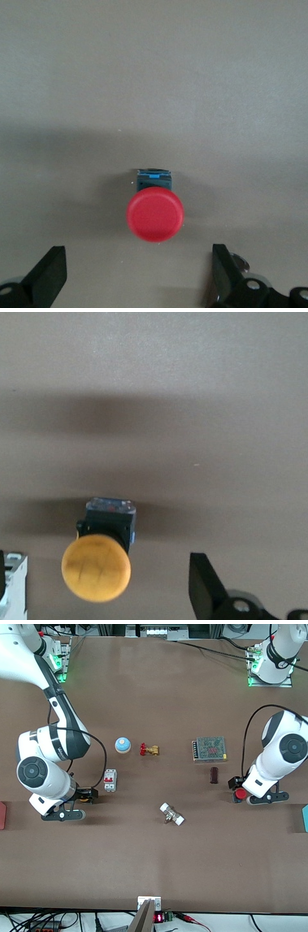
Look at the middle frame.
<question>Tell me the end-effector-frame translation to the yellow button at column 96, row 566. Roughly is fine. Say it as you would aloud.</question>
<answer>Two millimetres to the left / seven millimetres down / seven millimetres forward.</answer>
